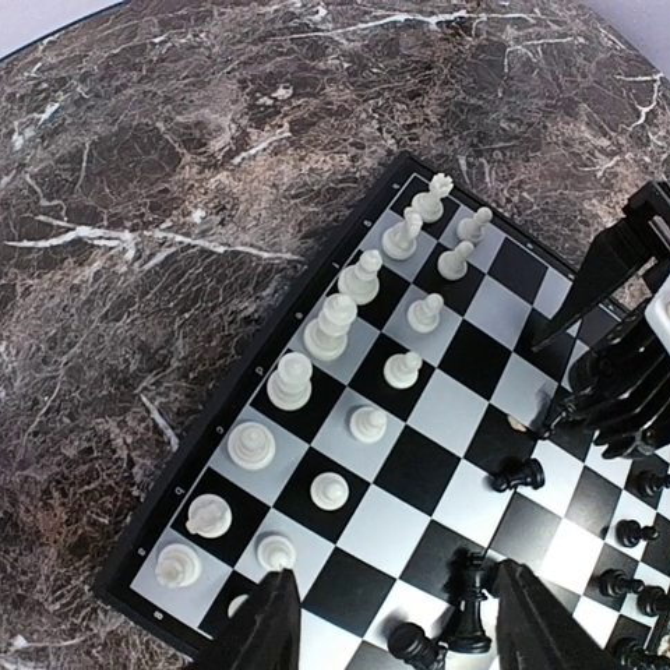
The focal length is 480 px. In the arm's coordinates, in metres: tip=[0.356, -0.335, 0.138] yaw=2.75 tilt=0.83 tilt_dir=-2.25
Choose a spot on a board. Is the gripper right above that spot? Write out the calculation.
Board: pixel (373, 568)
Going straight down, the gripper lands at: (324, 553)
Offset right in the image ~ 0.021 m
Offset up in the image ~ -0.007 m
Image right, in the arm's axes = (cos(yaw), sin(yaw)) = (cos(2.75), sin(2.75)) = (-0.924, 0.382)
Image up, in the arm's axes = (-sin(yaw), cos(yaw)) = (-0.382, -0.924)
Move = offset right * image right + offset up * image up = 0.021 * (-0.924, 0.382) + (-0.007) * (-0.382, -0.924) = (-0.017, 0.014) m
New position = tip + move = (0.356, -0.335) + (-0.017, 0.014) = (0.339, -0.321) m
Length of the move = sqrt((-0.017)**2 + 0.014**2) = 0.022 m
Lined up (within 0.02 m)? 0.022 >= 0.02, so no
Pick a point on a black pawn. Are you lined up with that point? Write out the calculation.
Black pawn: pixel (633, 533)
Going straight down, the gripper lands at: (324, 553)
Offset right in the image ~ 0.161 m
Offset up in the image ~ -0.005 m, after correcting for the viewing angle (in raw pixels, the point is above the landing spot)
Image right, in the arm's axes = (cos(yaw), sin(yaw)) = (cos(2.75), sin(2.75)) = (-0.924, 0.382)
Image up, in the arm's axes = (-sin(yaw), cos(yaw)) = (-0.382, -0.924)
Move = offset right * image right + offset up * image up = 0.161 * (-0.924, 0.382) + (-0.005) * (-0.382, -0.924) = (-0.147, 0.066) m
New position = tip + move = (0.356, -0.335) + (-0.147, 0.066) = (0.209, -0.269) m
Length of the move = sqrt((-0.147)**2 + 0.066**2) = 0.161 m
Lined up (within 0.02 m)? 0.161 >= 0.02, so no
